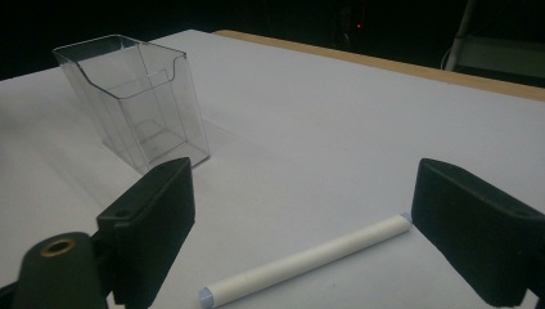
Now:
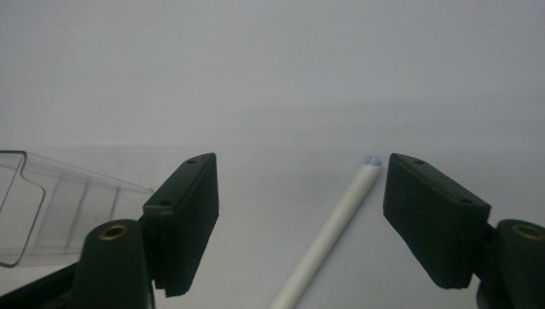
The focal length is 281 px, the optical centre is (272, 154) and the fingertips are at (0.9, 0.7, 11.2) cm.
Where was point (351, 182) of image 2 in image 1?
[380, 221]
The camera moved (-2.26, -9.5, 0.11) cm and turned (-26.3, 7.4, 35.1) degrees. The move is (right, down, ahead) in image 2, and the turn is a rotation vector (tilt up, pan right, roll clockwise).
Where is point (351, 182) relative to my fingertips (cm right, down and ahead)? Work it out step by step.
Match in image 1: (380, 221)
Lens distortion: small
Without the rotation = (380, 221) rotated by (26.3, -7.4, -35.1) degrees = (325, 33)
Parallax in y = 33 - 182 = -149 px
Pixels from centre = 33 - 154 = -121 px
Depth = (focal length * move down - pixels from centre * move ahead) / parallax = (281 * (-9.5) - (-121) * 0.11) / (-149) = (-2669.5 - (-13.31)) / (-149) = -2656.19 / (-149) = 17.8 cm
Right of the camera = (x - centre x) * depth / focal length = (351 - 272) * 17.8 / 281 = 5.0 cm
Down from the camera = (y - centre y) * depth / focal length = (182 - 154) * 17.8 / 281 = 1.8 cm
From the fingertips = (right, down, depth) - fingertips = (5.0, 1.8, 17.8) - (0.9, 0.7, 11.2) = (4.1, 1.1, 6.6) cm
Between the fingers? no
